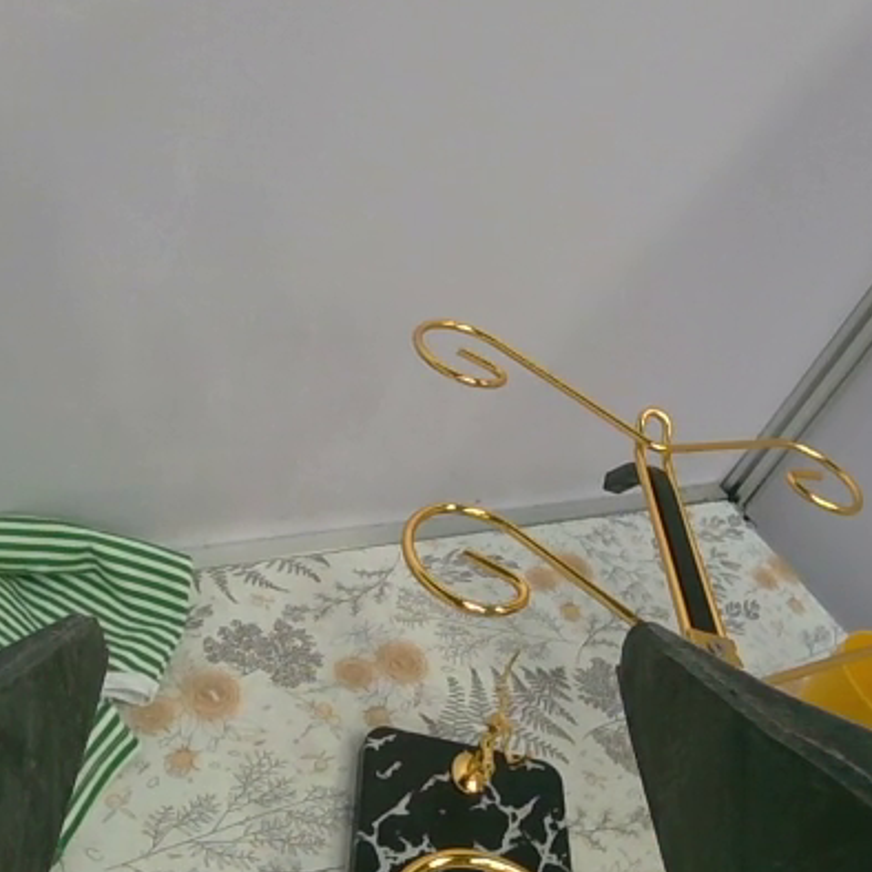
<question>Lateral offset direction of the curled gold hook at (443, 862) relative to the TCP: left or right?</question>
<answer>Right</answer>
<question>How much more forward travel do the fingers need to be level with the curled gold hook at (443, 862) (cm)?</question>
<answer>9.5 centimeters</answer>
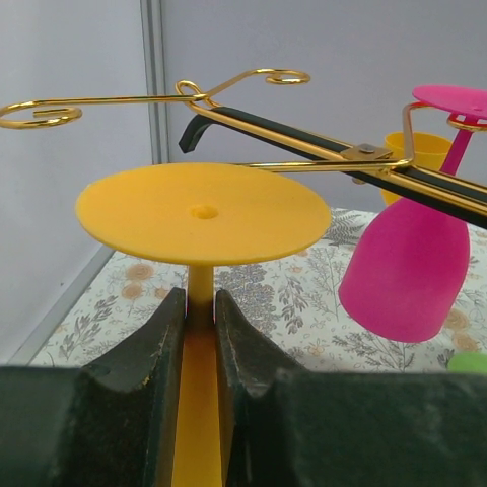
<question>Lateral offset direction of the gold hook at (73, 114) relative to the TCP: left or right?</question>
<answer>Left</answer>
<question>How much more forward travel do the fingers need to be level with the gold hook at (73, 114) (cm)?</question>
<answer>13.4 centimeters</answer>
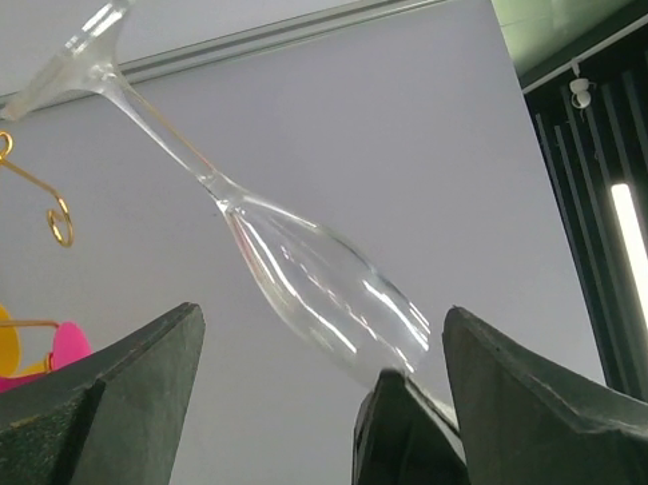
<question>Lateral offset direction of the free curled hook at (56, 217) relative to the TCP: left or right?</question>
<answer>Left</answer>
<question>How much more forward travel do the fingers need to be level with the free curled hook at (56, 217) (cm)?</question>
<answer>24.3 centimeters</answer>
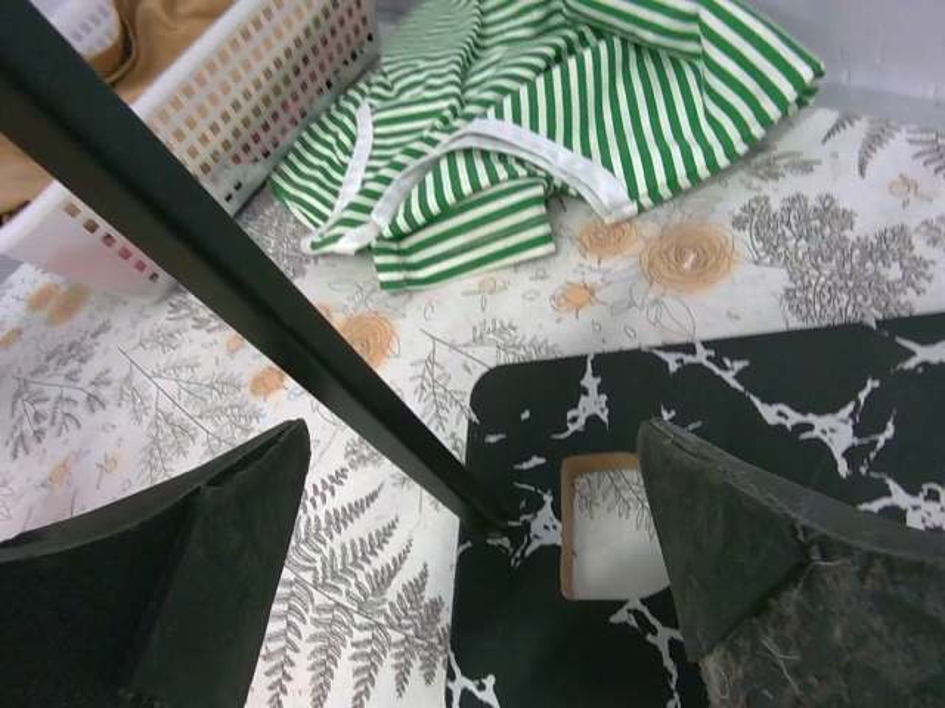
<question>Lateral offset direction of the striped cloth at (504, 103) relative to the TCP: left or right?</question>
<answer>Right</answer>
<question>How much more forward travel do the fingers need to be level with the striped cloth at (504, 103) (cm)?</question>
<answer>23.7 centimeters</answer>
